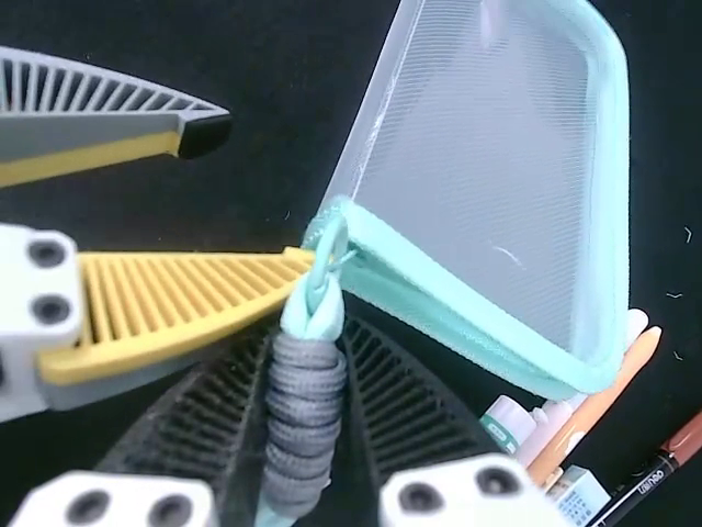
<question>What's the camera depth reading for the grey-wrapped teal pull strap @ <308, 384>, in metres? Use a full sentence.</question>
<answer>The scene depth at the grey-wrapped teal pull strap @ <308, 384> is 0.108 m.</answer>
<question>Need to know the nearer one: the white eraser @ <576, 494> or pixel <476, 141>. Use a full sentence.</question>
<answer>Looking at the white eraser @ <576, 494> and pixel <476, 141>, what sits nearer the lens is the white eraser @ <576, 494>.</answer>
<question>Compare pixel <144, 52> with pixel <81, 368>: which one is closer to the camera? Use a full sentence.</question>
<answer>In the comparison between pixel <144, 52> and pixel <81, 368>, the closer to the camera is pixel <81, 368>.</answer>
<question>depth from camera for pixel <284, 119>
Answer in metres. Use a full sentence.</question>
<answer>Relative to the camera, pixel <284, 119> sits at a depth of 0.238 m.</answer>
